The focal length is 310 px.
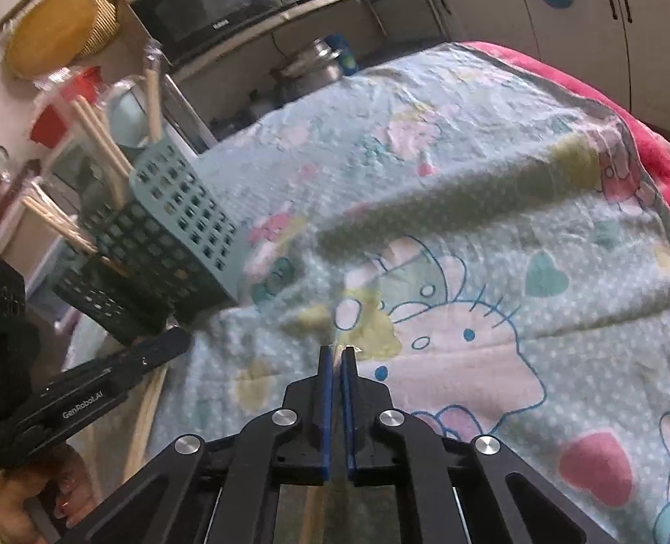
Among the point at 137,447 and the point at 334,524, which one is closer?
the point at 334,524

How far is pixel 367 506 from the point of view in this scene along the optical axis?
9.6cm

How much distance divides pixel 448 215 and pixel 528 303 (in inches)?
2.86

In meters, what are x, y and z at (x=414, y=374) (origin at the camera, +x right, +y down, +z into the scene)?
(0.034, 0.044, 0.125)

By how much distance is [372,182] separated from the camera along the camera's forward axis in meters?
0.23

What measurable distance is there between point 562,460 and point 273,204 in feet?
0.94

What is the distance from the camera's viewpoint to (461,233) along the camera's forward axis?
16.4 cm

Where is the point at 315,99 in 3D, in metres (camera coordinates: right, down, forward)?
(-0.035, -0.305, 0.485)

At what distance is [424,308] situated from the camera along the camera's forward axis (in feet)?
0.47

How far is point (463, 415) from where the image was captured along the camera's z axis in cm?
10.4

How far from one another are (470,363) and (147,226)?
0.641 feet

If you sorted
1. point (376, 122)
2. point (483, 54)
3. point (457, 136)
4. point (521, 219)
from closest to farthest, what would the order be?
point (521, 219) → point (457, 136) → point (376, 122) → point (483, 54)

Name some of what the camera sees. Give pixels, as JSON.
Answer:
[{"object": "black microwave", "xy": [218, 6]}]

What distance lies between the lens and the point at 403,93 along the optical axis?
1.101 ft

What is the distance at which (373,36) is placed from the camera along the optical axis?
124.0 cm

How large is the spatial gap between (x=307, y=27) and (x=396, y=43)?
0.48 metres

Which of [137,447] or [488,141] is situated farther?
[488,141]

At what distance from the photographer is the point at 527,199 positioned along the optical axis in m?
0.15
